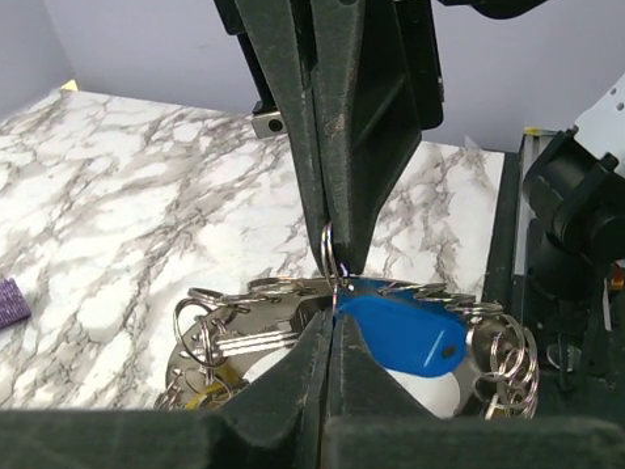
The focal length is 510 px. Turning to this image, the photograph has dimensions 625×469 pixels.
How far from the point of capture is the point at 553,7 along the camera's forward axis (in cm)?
59.4

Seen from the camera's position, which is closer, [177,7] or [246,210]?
[246,210]

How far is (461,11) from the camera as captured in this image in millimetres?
633

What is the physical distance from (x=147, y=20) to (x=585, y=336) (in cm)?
73.2

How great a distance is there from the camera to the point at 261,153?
690 mm

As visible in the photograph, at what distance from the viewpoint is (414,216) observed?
571 millimetres

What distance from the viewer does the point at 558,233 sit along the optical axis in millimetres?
384

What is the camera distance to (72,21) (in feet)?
2.785

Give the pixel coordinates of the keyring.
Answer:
(450, 299)

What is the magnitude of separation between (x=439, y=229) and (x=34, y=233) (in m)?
0.439

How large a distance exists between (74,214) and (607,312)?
569mm

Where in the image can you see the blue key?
(402,330)

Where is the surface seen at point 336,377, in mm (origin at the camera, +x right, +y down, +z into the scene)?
(4, 27, 95)

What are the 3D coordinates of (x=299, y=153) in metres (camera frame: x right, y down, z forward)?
(-0.004, -0.023, 0.151)

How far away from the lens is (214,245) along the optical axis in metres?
0.549

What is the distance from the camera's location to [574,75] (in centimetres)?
63.4

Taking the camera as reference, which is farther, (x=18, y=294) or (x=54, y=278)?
(x=54, y=278)

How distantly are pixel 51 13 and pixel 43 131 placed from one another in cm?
22.1
